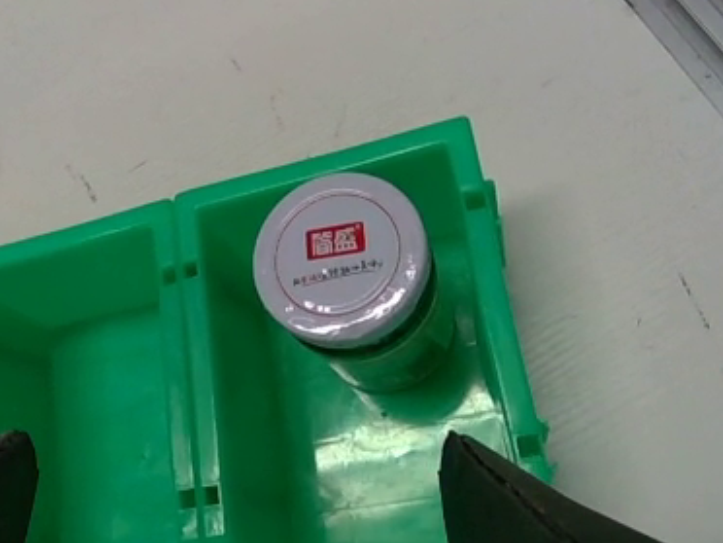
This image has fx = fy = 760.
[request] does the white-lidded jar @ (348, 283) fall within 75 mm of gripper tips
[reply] no
